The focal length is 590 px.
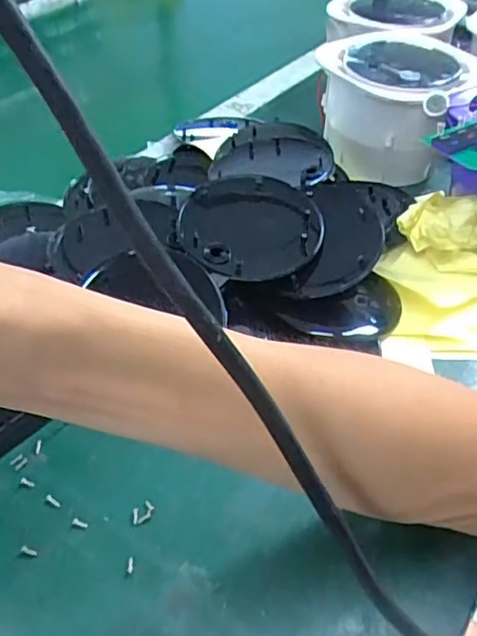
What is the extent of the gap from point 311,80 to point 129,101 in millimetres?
595

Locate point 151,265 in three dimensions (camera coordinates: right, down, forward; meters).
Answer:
(-0.025, -0.015, 0.168)

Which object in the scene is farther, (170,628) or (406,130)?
(406,130)

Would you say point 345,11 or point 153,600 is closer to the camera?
point 153,600

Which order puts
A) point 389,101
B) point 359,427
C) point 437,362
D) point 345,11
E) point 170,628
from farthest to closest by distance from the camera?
point 345,11 → point 389,101 → point 437,362 → point 170,628 → point 359,427

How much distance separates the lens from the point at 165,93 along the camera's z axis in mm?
1180

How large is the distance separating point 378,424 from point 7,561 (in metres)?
0.205

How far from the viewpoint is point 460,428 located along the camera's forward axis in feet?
0.838

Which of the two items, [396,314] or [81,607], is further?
[396,314]

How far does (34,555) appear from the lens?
312 mm

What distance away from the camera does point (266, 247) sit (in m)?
0.415

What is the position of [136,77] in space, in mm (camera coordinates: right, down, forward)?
(-193, -458, 1117)

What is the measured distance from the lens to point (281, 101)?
2.199 feet

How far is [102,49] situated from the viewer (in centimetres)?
99.7

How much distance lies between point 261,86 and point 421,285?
1.232 ft

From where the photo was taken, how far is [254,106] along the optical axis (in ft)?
2.251

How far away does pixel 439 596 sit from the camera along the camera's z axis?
11.86 inches

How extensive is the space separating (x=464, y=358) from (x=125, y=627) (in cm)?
27.3

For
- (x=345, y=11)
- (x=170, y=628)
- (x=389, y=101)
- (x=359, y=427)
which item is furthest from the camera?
(x=345, y=11)

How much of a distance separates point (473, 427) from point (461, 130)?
270 millimetres

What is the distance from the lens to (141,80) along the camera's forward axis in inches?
44.79

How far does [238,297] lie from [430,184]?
0.283 meters

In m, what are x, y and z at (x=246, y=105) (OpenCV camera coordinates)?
(0.009, -0.246, 0.680)
